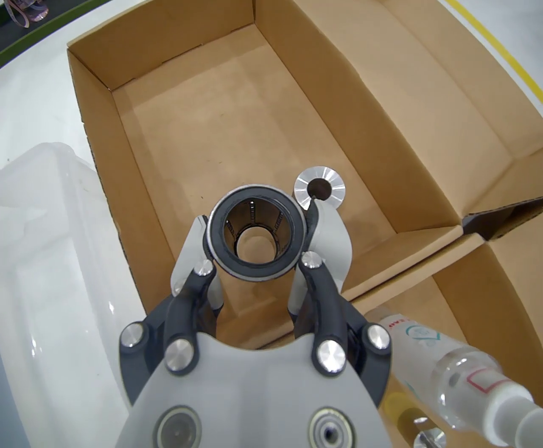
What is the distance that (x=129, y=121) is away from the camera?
0.758 feet

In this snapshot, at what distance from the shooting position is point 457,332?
0.169 m

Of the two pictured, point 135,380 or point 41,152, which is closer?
point 135,380

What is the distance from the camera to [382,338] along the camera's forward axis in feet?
0.219

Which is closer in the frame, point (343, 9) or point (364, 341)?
point (364, 341)

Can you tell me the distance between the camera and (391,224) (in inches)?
7.48

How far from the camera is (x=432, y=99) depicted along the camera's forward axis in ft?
0.566

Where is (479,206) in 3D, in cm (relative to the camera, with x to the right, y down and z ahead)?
(14.6, -0.6, 12.5)

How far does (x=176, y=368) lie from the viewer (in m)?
0.053

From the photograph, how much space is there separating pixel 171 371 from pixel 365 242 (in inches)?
7.23

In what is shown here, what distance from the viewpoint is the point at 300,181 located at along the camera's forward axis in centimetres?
15.4

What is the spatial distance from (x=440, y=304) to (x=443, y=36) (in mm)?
337

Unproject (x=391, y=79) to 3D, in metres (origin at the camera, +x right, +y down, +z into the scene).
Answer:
(0.107, -0.114, 0.160)

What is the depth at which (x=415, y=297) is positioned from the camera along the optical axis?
178mm

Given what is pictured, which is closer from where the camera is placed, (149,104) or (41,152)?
(41,152)

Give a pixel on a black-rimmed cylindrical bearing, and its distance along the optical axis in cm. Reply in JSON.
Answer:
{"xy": [257, 237], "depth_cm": 19.7}

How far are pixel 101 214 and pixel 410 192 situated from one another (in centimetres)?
22.3

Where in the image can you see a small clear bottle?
(445, 364)

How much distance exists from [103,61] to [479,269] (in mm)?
400
